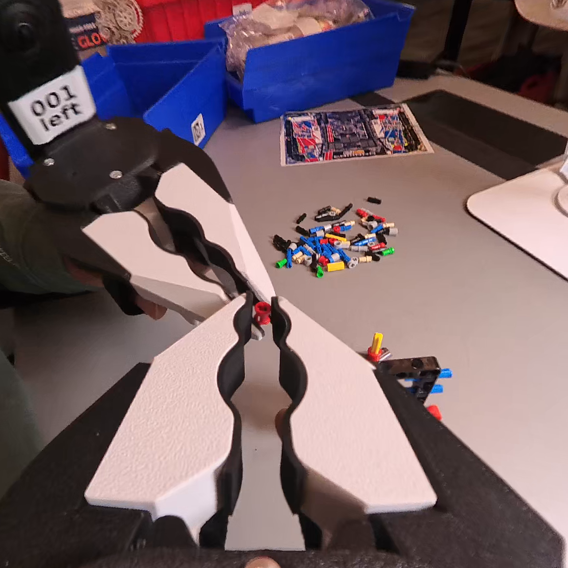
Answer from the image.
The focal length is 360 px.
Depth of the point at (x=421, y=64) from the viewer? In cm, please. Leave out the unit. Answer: 68.9
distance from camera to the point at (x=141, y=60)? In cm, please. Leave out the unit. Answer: 63.7
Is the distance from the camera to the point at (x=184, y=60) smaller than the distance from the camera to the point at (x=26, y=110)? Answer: no
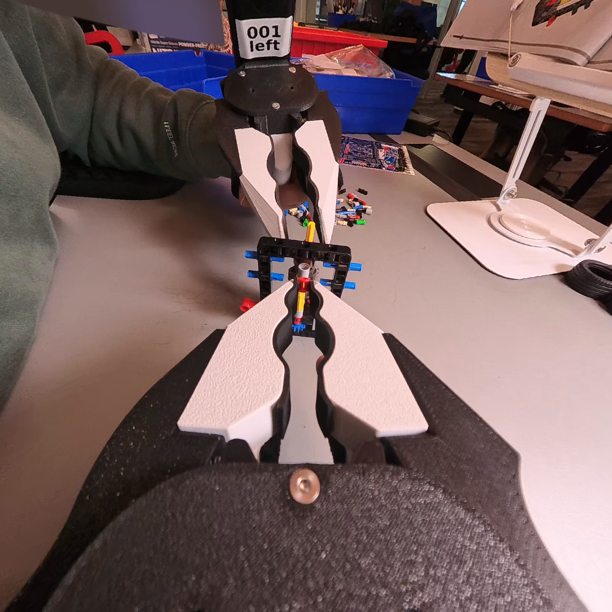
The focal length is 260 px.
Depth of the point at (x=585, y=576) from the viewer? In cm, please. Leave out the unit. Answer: 13.2
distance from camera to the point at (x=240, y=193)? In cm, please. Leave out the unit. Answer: 23.6
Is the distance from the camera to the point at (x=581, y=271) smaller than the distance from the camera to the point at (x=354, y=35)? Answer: yes
